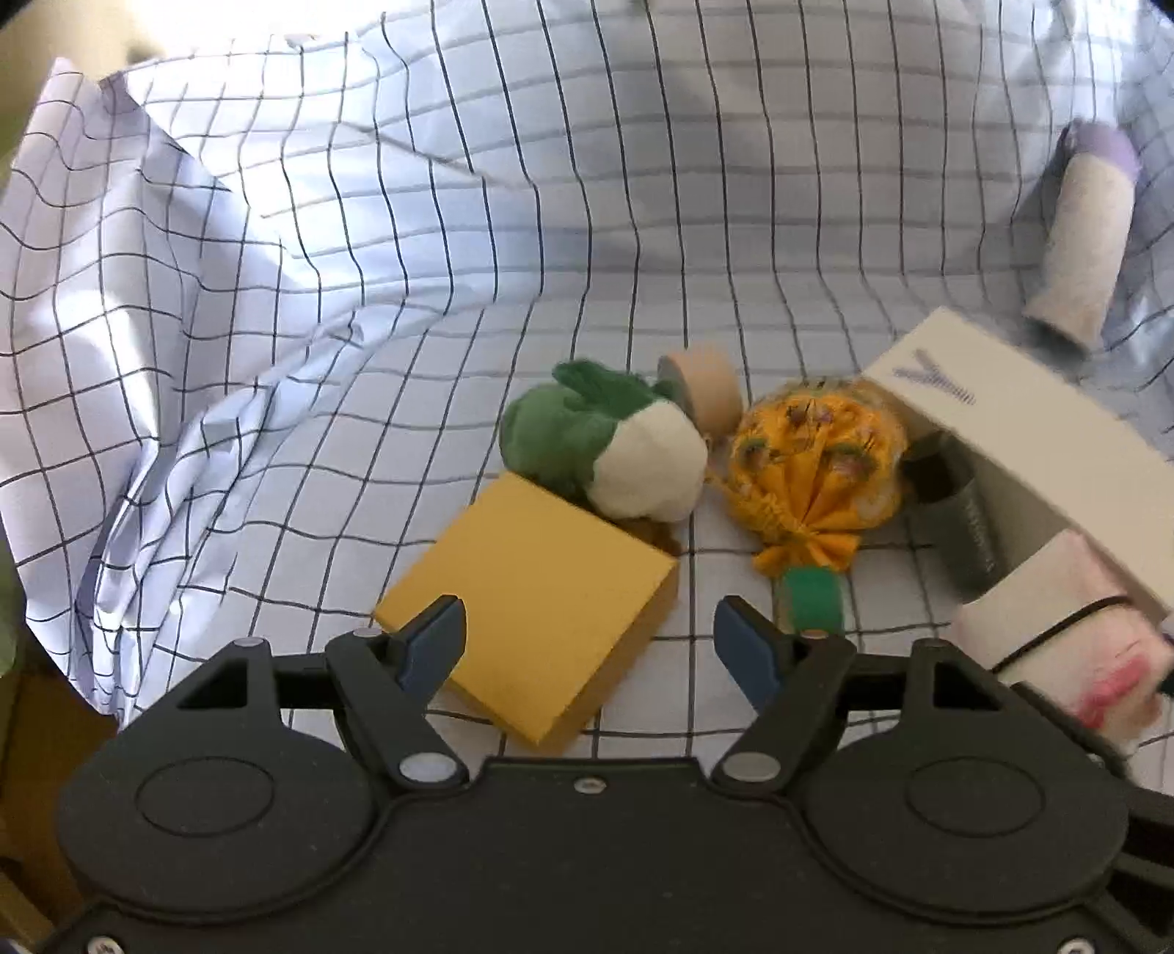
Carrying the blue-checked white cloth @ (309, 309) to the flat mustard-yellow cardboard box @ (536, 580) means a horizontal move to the right in the frame.
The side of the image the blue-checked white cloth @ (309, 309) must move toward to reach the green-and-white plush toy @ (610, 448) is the right.
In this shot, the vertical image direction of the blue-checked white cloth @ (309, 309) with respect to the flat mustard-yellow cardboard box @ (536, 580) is up.
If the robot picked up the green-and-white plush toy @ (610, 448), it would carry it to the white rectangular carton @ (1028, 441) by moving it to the right in the frame.
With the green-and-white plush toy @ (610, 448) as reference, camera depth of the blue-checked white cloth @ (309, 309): farther.
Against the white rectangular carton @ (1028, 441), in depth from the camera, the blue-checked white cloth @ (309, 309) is farther.
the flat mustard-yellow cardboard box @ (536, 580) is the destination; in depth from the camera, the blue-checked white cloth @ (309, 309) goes closer
